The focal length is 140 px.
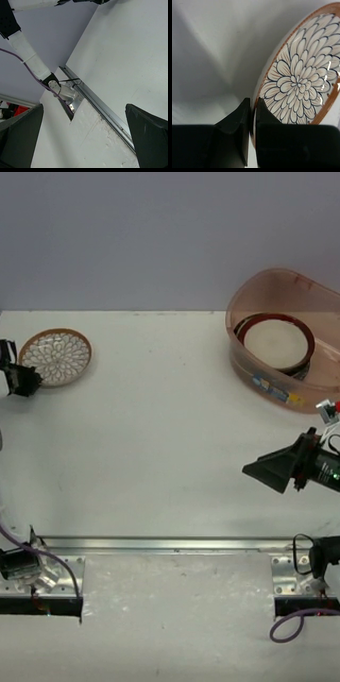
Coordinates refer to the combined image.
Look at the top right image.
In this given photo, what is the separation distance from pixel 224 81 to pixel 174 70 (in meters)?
0.048

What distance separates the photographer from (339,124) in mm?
519

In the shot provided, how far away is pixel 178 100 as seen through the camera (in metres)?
0.125

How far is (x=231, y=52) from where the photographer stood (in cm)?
13.8

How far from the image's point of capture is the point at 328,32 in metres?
0.188

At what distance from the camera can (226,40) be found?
0.130 metres

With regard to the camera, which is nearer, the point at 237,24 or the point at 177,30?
the point at 177,30

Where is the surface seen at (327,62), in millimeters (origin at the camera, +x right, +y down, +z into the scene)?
(116, -36, 219)

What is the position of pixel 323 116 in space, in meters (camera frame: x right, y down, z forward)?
(0.124, 0.060, 0.247)

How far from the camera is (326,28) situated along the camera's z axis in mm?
183

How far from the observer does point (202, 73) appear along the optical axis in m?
0.129

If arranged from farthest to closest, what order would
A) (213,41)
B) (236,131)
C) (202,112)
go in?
(202,112), (213,41), (236,131)

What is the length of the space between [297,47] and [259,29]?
0.183 ft

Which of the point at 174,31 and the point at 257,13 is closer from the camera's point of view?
the point at 174,31

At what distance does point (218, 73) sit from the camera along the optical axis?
0.453 feet

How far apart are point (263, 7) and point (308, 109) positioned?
179 mm

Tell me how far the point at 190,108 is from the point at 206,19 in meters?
0.084

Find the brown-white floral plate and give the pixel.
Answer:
(303, 70)
